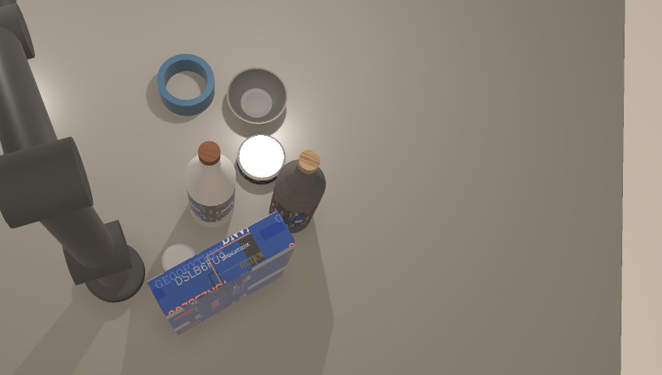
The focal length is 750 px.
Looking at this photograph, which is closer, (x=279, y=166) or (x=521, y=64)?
(x=279, y=166)

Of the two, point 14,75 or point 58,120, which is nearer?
point 14,75

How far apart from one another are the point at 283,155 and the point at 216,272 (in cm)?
36.6

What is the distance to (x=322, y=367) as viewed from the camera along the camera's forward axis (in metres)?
1.251

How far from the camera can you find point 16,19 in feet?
3.149

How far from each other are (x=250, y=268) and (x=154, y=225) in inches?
13.56

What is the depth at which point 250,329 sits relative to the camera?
1.252m

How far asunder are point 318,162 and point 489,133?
500mm

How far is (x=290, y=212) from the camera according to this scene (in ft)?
3.823

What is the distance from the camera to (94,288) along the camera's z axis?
1201mm

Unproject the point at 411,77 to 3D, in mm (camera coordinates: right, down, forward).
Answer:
(154, -209, 1420)

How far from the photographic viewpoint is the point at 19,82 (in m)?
0.847

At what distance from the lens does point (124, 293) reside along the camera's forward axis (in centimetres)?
120.5

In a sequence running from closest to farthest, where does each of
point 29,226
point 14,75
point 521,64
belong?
1. point 14,75
2. point 29,226
3. point 521,64

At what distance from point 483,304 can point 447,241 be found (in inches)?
5.01

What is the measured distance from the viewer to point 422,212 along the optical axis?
4.428 feet

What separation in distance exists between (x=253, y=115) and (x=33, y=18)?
0.433 meters

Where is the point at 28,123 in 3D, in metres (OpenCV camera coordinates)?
(-0.316, -0.067, 0.780)

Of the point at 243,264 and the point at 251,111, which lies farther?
the point at 251,111

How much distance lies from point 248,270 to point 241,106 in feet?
1.454

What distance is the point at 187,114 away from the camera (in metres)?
1.330

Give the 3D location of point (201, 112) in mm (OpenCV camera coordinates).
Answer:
(-232, -135, 1343)

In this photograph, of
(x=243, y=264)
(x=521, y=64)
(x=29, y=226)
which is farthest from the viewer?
(x=521, y=64)
